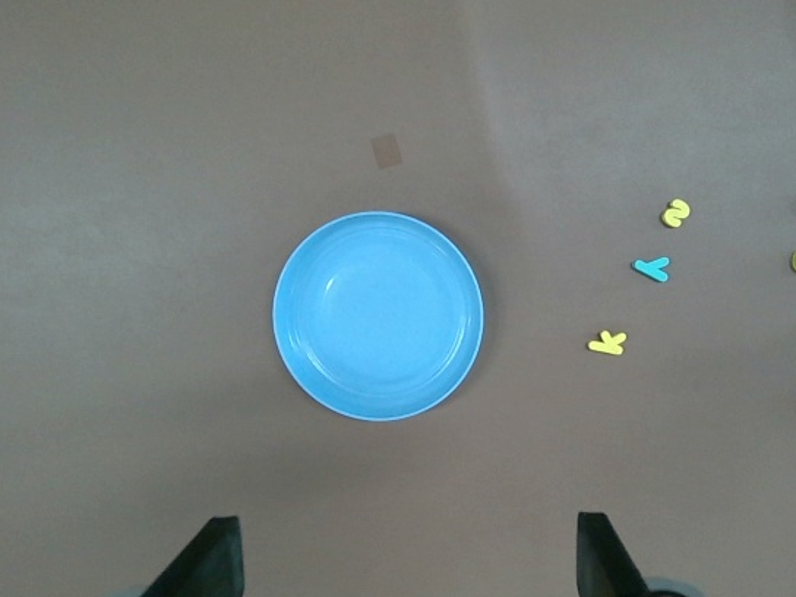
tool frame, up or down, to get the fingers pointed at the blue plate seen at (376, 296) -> up
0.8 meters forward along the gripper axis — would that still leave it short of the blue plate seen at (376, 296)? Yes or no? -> no
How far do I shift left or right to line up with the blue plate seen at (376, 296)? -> left by 0.059 meters
